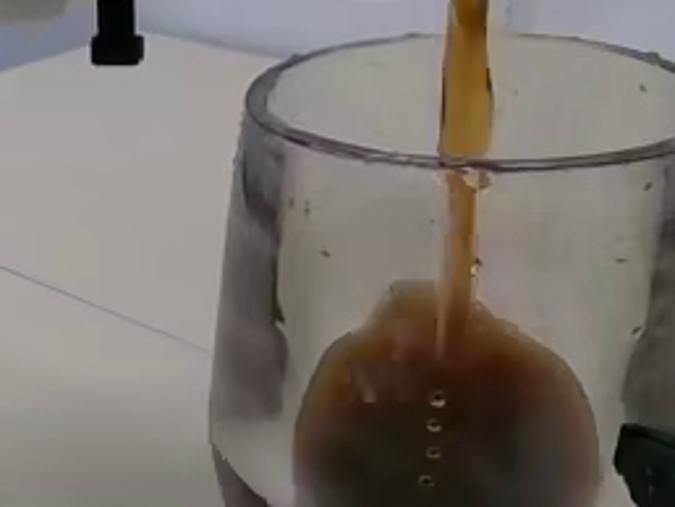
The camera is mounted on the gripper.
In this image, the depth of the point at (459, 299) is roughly 5.1 inches.
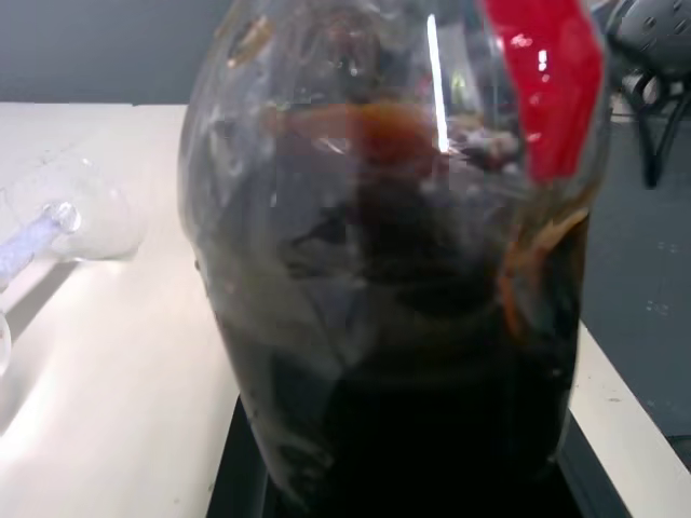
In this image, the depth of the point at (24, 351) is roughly 7.6 inches.
